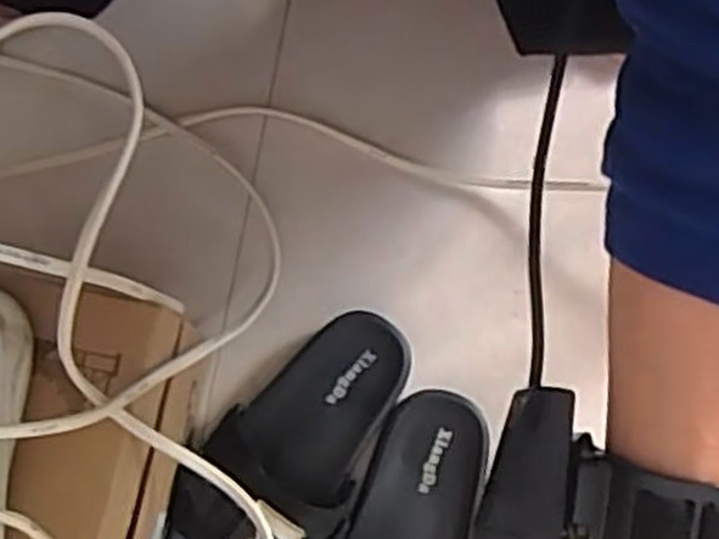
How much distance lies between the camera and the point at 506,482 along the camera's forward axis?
1.204 ft

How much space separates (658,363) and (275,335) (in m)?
0.366

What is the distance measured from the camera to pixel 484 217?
701 mm

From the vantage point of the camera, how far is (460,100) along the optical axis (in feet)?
2.383

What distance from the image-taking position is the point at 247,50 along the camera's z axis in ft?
2.367

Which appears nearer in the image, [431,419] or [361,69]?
[431,419]

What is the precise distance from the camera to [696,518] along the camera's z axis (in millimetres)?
329

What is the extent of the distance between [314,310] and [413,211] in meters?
0.109

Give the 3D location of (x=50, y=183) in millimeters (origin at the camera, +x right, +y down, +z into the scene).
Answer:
(-241, -66, 702)

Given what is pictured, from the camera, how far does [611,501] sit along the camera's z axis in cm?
35.3

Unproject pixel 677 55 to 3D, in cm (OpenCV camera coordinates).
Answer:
(10.6, -7.2, 32.3)

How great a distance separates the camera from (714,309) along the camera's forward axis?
329mm

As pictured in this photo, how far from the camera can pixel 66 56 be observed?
0.713m

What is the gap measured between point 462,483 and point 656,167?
34.9 centimetres

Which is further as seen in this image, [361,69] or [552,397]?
[361,69]

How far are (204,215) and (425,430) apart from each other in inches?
9.05

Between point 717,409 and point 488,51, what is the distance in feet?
1.506

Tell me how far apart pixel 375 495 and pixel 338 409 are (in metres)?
0.066

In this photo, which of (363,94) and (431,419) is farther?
(363,94)

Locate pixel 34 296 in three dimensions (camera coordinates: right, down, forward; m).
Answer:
(-0.186, 0.016, 0.512)

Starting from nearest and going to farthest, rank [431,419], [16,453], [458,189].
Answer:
[16,453], [431,419], [458,189]

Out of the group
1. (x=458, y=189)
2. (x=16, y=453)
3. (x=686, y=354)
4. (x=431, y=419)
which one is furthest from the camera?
(x=458, y=189)

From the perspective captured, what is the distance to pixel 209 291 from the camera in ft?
2.228
